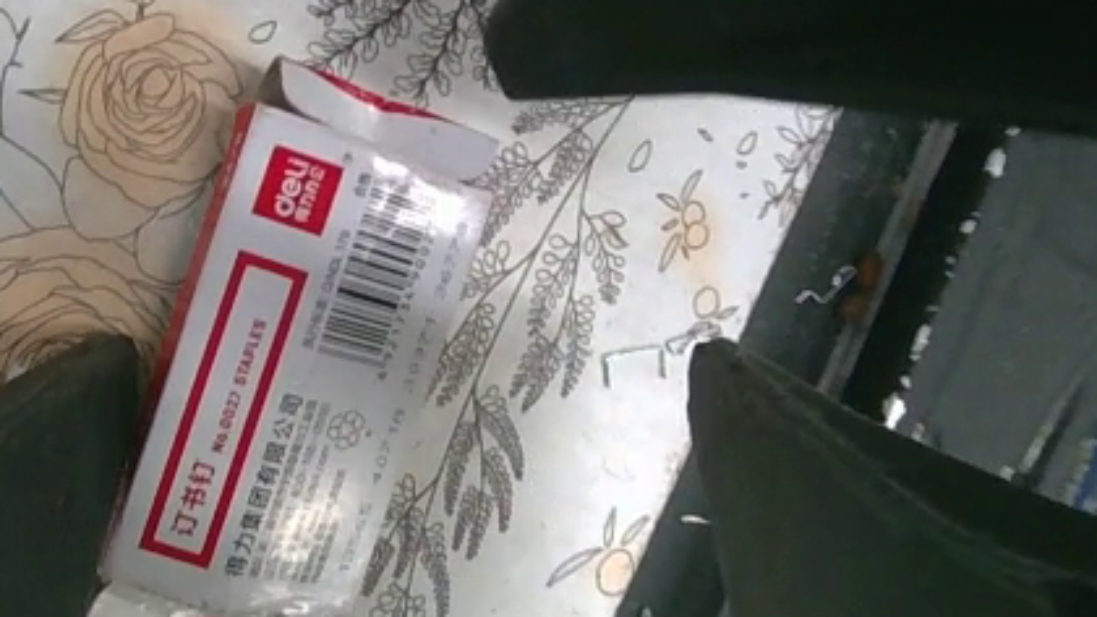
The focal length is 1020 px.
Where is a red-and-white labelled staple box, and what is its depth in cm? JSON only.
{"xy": [340, 231], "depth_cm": 14.3}
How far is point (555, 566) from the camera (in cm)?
18.0
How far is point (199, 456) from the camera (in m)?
0.139
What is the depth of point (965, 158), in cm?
21.8
